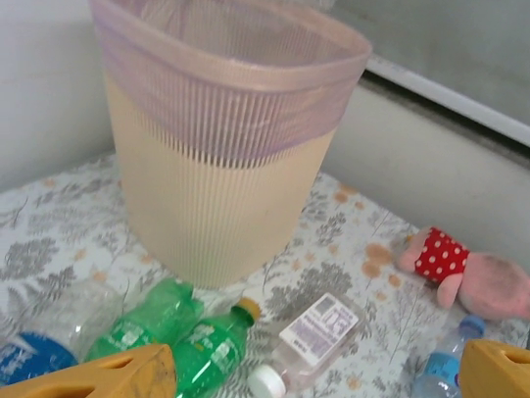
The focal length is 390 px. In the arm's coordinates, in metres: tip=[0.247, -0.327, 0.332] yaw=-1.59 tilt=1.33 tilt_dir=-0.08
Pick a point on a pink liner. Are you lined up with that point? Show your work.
Pink liner: pixel (225, 110)
Spot straight below the gripper: below the picture
Error right in the picture ~ -0.060 m
Error up in the picture ~ 0.250 m
Picture right, in the arm's axes = (cos(yaw), sin(yaw)) = (cos(-1.59), sin(-1.59)) = (-0.019, -1.000)
Picture up, in the arm's axes = (-sin(yaw), cos(yaw)) = (1.000, -0.019)
Move = error right * picture right + error up * picture up = -0.060 * (-0.019, -1.000) + 0.250 * (1.000, -0.019) = (0.251, 0.055) m
Target = tip + move = (0.247, -0.327) + (0.251, 0.055) = (0.498, -0.272) m
Distance to move = sqrt(0.251**2 + 0.055**2) = 0.257 m
Lined up (within 0.02 m)? 0.257 >= 0.02, so no
